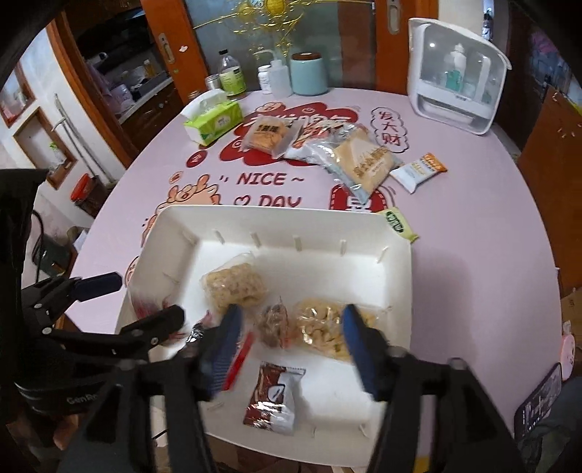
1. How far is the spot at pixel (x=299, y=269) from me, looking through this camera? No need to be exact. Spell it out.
two hundred ninety-six millimetres
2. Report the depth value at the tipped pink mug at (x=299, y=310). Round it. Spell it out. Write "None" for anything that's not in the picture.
None
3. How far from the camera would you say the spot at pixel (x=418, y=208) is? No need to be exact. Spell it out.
three hundred seventeen millimetres
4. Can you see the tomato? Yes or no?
no
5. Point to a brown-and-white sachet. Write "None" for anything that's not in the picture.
(x=273, y=398)
